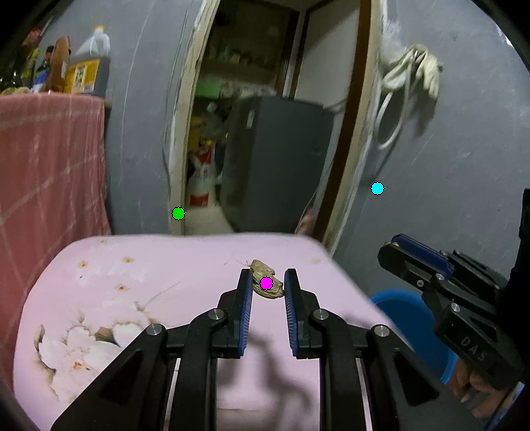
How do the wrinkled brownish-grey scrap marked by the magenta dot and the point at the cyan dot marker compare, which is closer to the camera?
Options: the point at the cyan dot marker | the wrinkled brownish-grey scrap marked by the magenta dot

the wrinkled brownish-grey scrap marked by the magenta dot

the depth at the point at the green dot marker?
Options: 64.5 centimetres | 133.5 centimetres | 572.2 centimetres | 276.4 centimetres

64.5 centimetres

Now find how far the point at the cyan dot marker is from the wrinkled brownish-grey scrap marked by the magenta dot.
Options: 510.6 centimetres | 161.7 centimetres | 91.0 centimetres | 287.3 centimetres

91.0 centimetres

